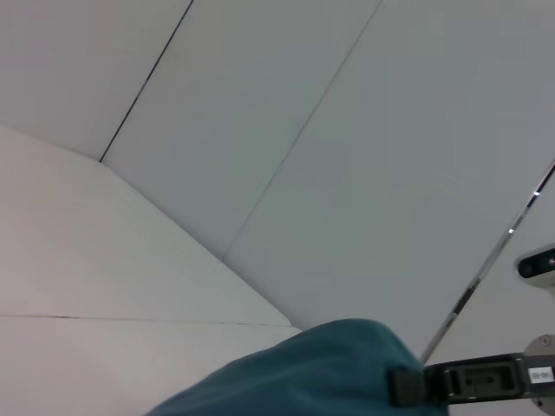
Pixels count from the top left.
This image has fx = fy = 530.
- Which is nearer in depth, the point at (206,283) or the point at (336,76)?
a) the point at (336,76)
b) the point at (206,283)
- b)
- What's the distance between the point at (68,301) and the point at (207,365)?
a) 24.3 cm
b) 15.0 cm
c) 39.5 cm
- b)
- How far away from the viewer does the point at (348,264) sit?
a) 280.6 cm
b) 155.5 cm
c) 47.7 cm
d) 86.1 cm
- d)
- Of the point at (68,301) and the point at (84,228), which one is farther from the camera?
a) the point at (84,228)
b) the point at (68,301)
- a)
- which one is more distant the point at (342,257) or the point at (207,365)
a) the point at (207,365)
b) the point at (342,257)
- b)
- I'm wondering how far the point at (336,76) is from the point at (84,228).
a) 12.8 cm
b) 25.4 cm
c) 50.2 cm
- c)
